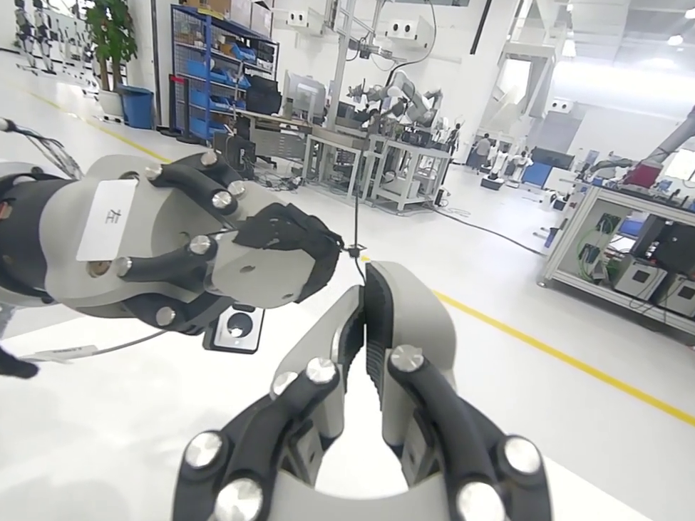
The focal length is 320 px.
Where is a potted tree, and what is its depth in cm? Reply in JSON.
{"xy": [108, 17], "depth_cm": 397.4}
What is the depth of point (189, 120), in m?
4.412
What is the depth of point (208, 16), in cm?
388.3
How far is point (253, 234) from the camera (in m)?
0.115
